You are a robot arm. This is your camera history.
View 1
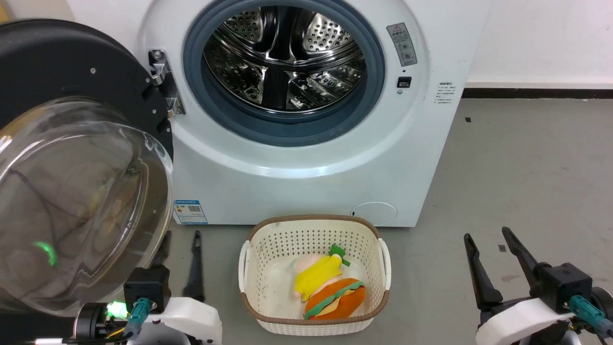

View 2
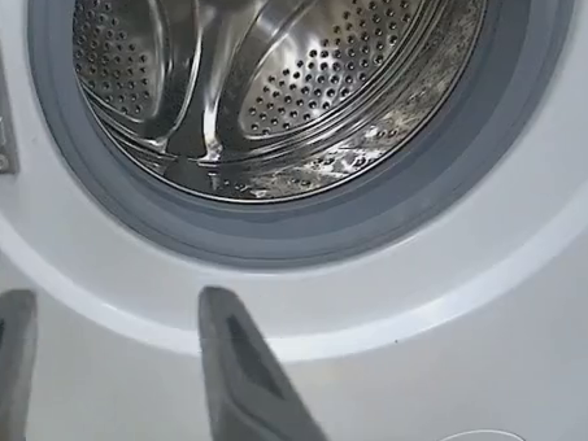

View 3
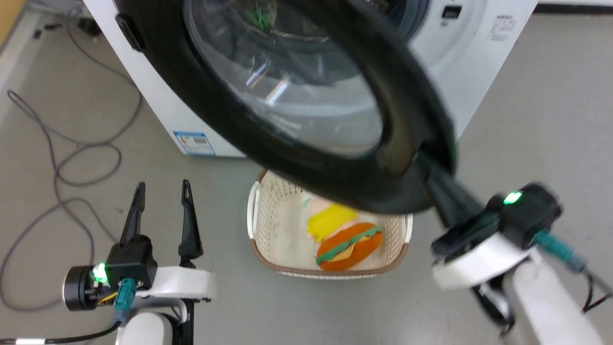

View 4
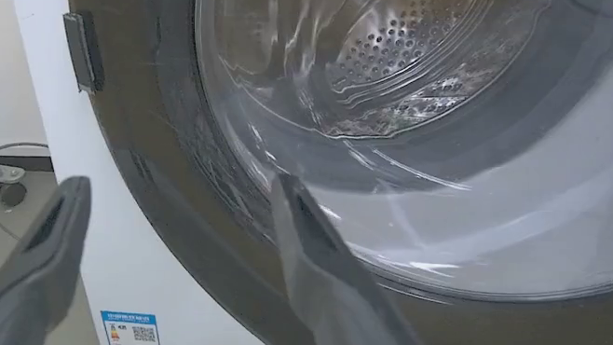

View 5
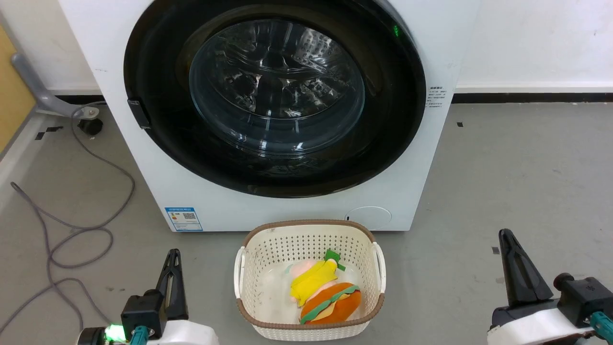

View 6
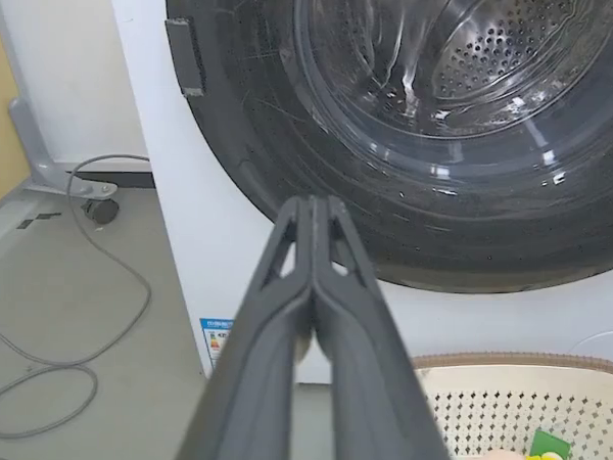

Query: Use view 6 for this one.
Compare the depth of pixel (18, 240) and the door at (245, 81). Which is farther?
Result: pixel (18, 240)
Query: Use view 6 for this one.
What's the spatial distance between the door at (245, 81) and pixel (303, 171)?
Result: 9.4 cm
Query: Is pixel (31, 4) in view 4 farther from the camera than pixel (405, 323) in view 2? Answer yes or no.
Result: no
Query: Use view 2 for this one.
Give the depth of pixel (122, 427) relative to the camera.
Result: 54.2 cm
